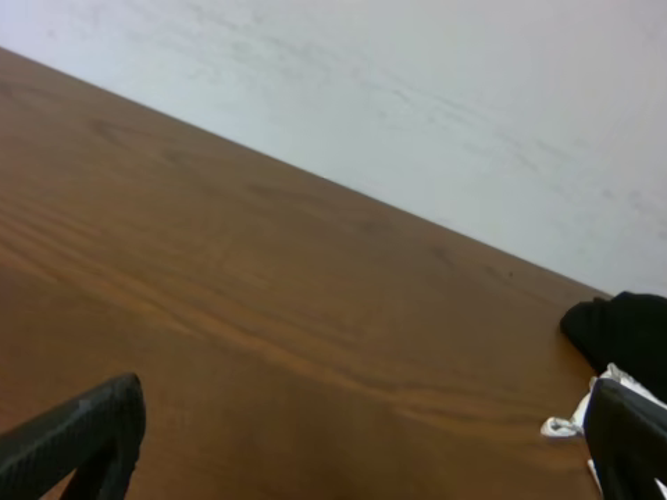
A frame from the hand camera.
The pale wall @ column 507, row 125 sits 546 mm from the camera.
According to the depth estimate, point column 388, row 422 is 312 mm from the camera.
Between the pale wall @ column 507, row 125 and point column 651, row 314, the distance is 271 mm.
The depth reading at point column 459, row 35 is 510 mm.
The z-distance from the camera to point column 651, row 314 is 463 mm.
